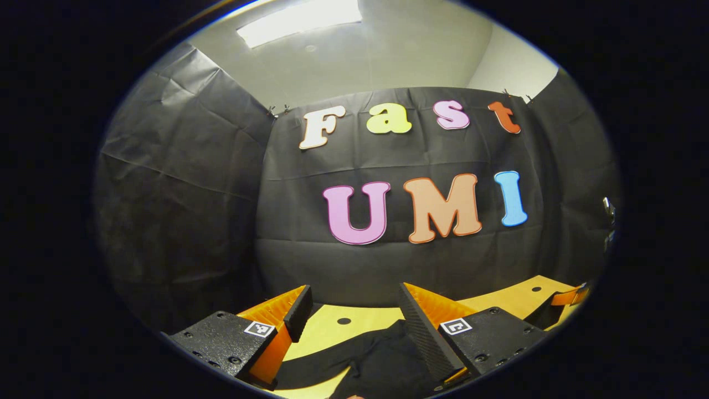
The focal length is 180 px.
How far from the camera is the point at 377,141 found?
813 millimetres

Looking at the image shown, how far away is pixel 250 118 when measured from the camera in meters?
0.839

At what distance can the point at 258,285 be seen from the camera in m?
0.816

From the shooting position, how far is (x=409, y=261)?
66.2cm

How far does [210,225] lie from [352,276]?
70.5cm

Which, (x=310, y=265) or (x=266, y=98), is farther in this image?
(x=266, y=98)

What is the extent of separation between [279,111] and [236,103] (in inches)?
17.69

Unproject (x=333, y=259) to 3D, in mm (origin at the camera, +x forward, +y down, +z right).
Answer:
(741, 292, -92)

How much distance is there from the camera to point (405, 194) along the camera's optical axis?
721 millimetres

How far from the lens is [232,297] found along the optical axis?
23.53 inches

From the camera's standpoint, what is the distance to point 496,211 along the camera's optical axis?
0.590 m

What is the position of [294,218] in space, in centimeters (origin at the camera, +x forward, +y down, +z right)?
(84.8, 9.3, -30.0)

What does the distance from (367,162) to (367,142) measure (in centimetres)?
13.1

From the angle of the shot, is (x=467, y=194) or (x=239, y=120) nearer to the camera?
(x=467, y=194)

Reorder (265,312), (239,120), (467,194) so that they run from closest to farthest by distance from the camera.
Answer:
1. (265,312)
2. (467,194)
3. (239,120)

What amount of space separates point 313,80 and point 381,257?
240.4 cm

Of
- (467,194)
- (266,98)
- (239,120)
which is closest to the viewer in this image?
(467,194)

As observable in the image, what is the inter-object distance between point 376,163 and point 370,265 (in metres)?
0.515

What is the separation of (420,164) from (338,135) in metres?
0.468

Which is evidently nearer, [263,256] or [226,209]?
[226,209]

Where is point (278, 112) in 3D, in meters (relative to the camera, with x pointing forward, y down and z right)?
(1.110, -0.793, -0.593)

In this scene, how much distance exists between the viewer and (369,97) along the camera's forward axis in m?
0.894

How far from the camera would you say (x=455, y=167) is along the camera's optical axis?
67.8 cm
